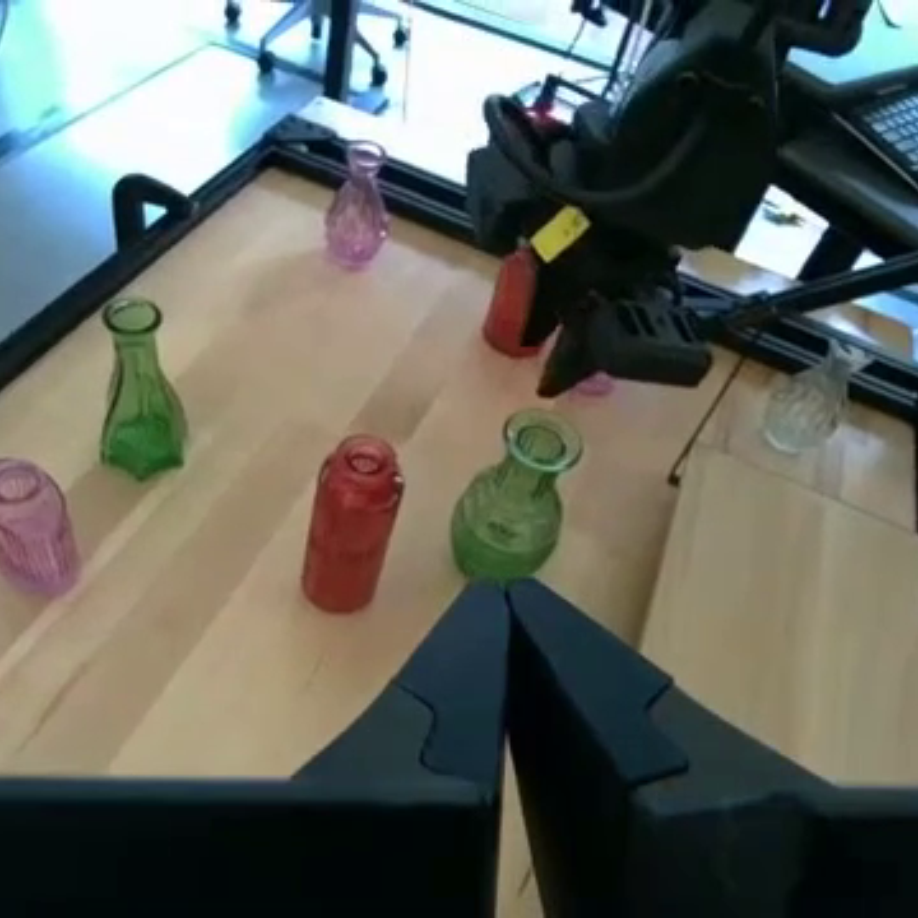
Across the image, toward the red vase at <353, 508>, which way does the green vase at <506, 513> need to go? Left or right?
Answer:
left
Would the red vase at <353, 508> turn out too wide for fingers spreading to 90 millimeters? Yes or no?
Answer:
no
